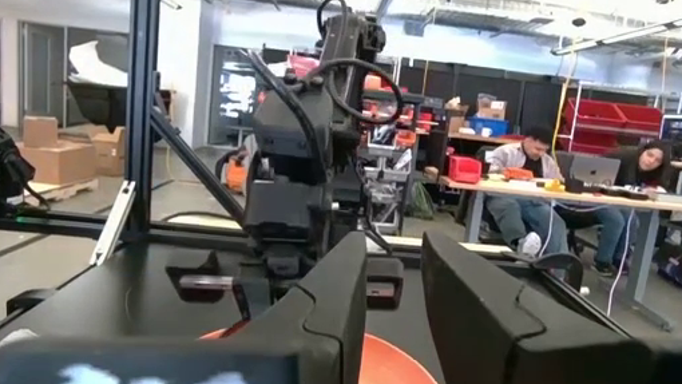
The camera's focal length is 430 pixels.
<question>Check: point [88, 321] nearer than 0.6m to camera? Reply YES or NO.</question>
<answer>YES</answer>
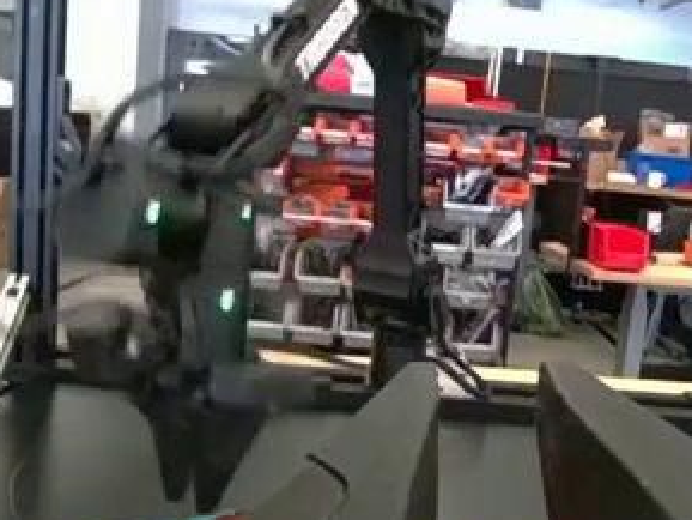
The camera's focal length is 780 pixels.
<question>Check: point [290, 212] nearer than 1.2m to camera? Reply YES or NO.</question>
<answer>NO</answer>
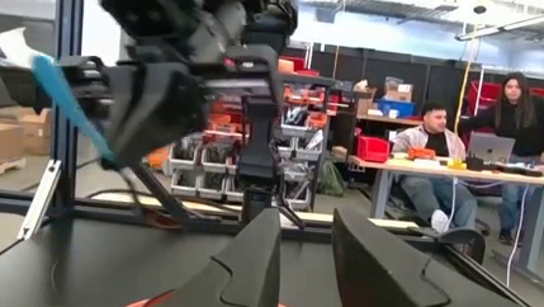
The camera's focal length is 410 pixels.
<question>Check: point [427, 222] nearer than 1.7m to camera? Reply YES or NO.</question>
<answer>NO</answer>
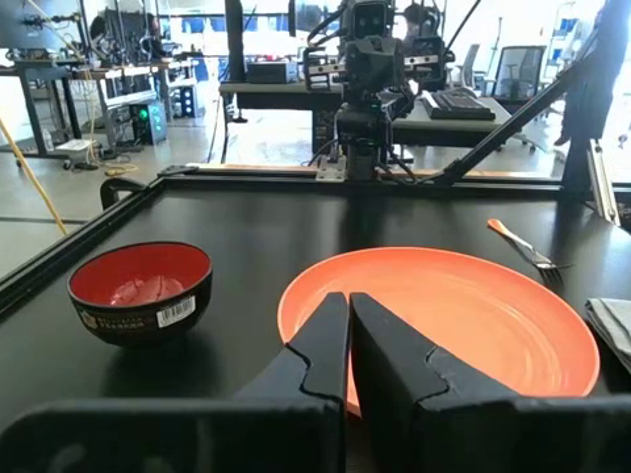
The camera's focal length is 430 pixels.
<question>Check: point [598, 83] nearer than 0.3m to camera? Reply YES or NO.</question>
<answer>NO</answer>
